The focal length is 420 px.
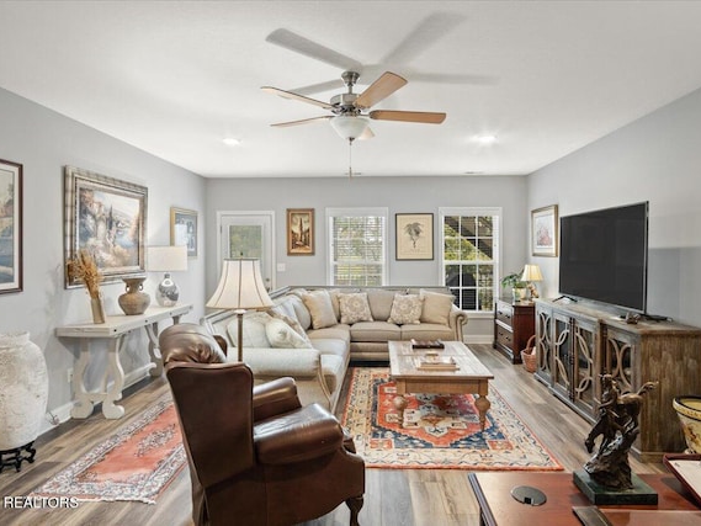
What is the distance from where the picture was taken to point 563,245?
4.18m

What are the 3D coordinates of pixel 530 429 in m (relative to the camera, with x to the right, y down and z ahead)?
(1.42, 1.31, 3.27)

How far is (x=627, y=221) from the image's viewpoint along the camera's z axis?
3.12m

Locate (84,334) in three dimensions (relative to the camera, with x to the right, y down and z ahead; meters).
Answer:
(-2.15, 0.58, 3.45)

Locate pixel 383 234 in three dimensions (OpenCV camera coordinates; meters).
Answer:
(0.52, -0.44, 6.48)

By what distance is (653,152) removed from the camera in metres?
3.40

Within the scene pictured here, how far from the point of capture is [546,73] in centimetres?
265

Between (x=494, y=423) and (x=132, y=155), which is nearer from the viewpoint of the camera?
(x=494, y=423)

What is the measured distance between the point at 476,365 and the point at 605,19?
8.33ft

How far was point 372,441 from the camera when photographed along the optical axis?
307 cm

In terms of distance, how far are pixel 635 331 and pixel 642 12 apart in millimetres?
1919

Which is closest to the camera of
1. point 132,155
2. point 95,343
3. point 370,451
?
point 370,451

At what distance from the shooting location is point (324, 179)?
21.3ft

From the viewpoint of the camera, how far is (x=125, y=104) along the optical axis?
3292 mm

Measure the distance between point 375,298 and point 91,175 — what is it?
11.4 feet

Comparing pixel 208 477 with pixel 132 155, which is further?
pixel 132 155

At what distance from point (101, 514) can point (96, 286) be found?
1941 mm

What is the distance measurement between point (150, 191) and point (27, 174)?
5.82 feet

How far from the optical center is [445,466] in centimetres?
271

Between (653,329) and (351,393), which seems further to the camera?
(351,393)

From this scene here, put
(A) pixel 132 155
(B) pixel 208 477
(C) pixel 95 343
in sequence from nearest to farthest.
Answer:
(B) pixel 208 477 → (C) pixel 95 343 → (A) pixel 132 155

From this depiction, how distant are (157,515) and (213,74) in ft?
8.57

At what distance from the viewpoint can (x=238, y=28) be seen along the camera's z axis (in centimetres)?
217
